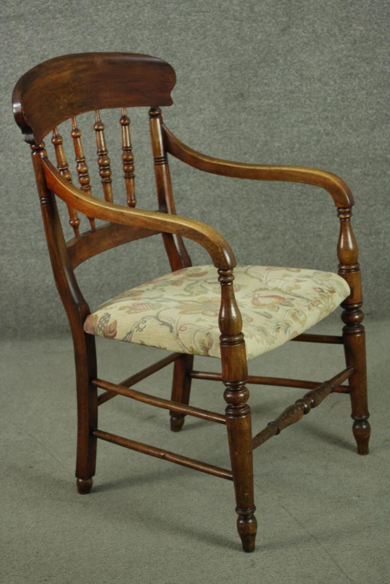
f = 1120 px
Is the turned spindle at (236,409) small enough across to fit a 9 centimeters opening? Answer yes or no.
Yes
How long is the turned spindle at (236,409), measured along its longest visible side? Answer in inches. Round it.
23 inches
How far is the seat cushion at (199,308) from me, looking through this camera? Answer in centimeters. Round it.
246 centimeters
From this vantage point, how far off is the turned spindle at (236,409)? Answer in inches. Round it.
92 inches
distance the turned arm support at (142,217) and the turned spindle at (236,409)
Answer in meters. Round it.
0.45 meters
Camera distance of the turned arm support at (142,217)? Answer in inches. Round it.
92 inches
